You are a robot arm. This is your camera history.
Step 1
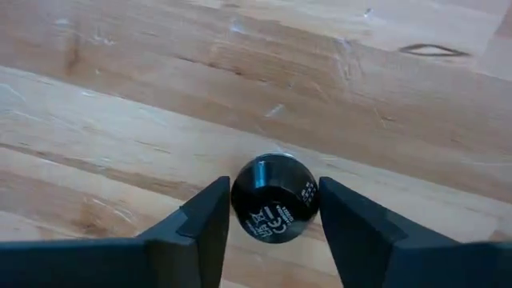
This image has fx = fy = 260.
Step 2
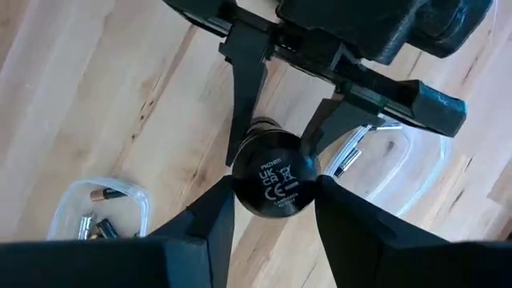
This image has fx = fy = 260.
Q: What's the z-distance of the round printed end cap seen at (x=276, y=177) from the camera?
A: 10.0 centimeters
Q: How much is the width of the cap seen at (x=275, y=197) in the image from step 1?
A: 3.3 centimeters
